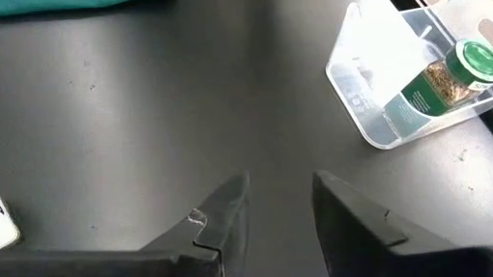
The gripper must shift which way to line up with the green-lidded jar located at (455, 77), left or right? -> right
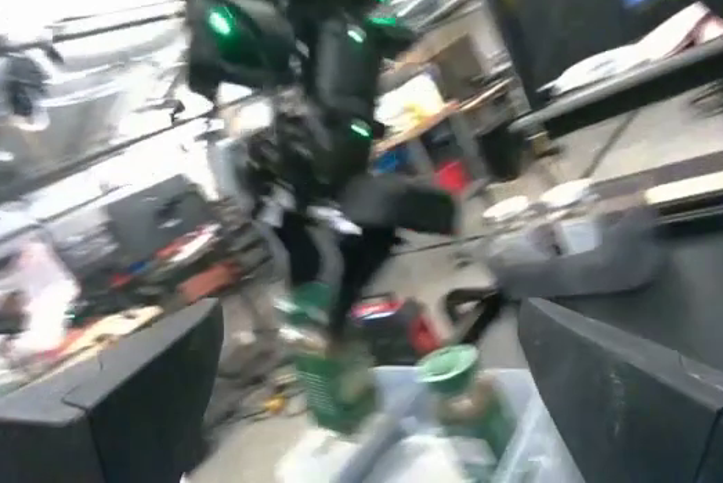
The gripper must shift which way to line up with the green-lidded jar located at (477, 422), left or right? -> right
